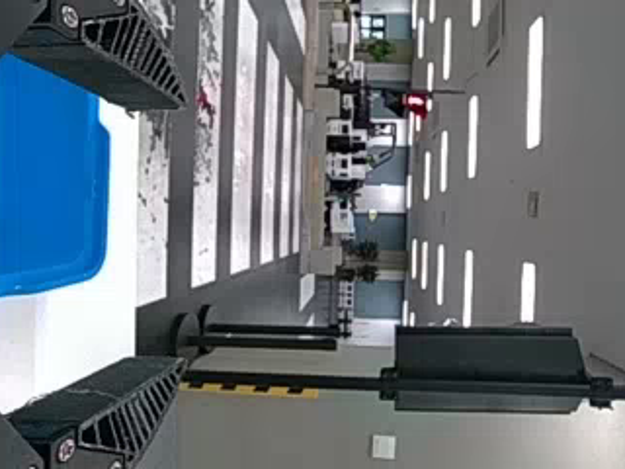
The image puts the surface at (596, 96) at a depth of 9.5 feet.
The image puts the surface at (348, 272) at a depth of 36.1 feet.
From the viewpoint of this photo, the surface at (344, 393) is 7.4 feet away.
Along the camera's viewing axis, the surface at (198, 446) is 7.8 feet out.
